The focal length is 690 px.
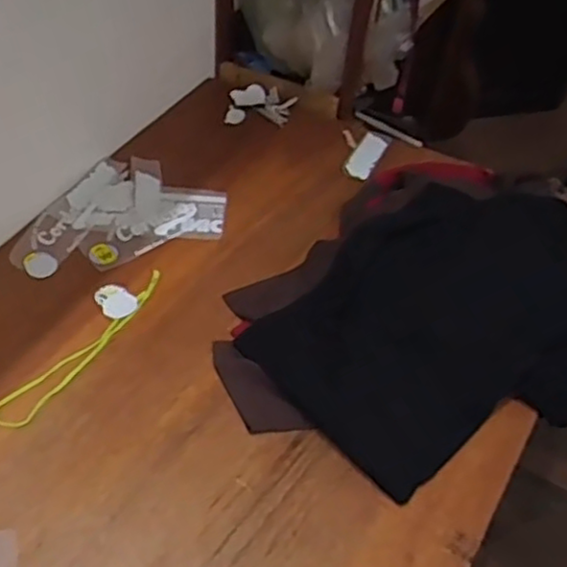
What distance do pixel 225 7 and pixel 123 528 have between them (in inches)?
46.47

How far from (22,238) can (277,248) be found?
18.10 inches

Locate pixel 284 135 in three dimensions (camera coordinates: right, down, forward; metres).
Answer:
(-0.007, -0.295, 1.469)

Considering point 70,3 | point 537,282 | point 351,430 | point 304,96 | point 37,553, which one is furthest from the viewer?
point 304,96

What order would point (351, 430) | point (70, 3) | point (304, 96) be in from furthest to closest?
point (304, 96), point (70, 3), point (351, 430)

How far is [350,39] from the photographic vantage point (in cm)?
146.5

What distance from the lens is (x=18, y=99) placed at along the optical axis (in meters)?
1.22

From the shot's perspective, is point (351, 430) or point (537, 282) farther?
point (537, 282)

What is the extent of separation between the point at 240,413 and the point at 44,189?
60.2 centimetres

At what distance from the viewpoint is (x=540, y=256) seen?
118.3 centimetres

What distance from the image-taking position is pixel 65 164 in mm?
1317

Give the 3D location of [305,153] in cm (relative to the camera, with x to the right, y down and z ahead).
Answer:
(3.4, -24.8, 141.9)

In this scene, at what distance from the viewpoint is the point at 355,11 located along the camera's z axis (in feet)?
4.68

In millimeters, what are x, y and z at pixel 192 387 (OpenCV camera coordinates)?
(-138, 157, 1021)

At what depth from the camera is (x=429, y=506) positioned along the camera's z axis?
92.2 cm

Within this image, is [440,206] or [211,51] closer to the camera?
[440,206]

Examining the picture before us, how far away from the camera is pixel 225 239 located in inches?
48.74

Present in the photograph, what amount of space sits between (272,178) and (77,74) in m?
0.43

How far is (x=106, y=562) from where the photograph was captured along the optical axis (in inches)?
32.16

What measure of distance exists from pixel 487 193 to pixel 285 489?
64.3cm

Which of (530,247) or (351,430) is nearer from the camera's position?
(351,430)

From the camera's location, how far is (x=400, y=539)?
887 millimetres

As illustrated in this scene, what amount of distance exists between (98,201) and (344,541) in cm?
76.9
